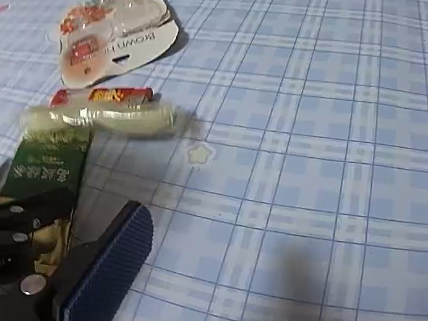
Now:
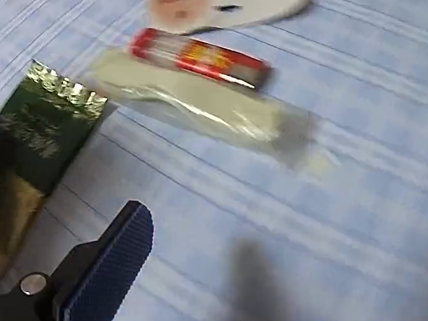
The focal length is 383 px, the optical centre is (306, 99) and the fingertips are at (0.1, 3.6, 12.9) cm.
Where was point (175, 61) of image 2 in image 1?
[83, 107]
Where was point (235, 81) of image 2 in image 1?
[129, 109]
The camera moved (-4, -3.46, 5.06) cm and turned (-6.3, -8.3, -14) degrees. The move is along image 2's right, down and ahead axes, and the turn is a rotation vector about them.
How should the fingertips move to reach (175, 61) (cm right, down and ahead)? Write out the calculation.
In image 1: (83, 107)
Lens distortion: too large to triangulate
Depth by eye ≈ 20.5 cm
Right of the camera ≈ -7.4 cm
Down from the camera ≈ -2.1 cm
Offset = (right, down, depth) - fingertips = (-7.4, -2.1, 20.5) - (0.1, 3.6, 12.9) = (-7.5, -5.7, 7.6) cm
Between the fingers? no
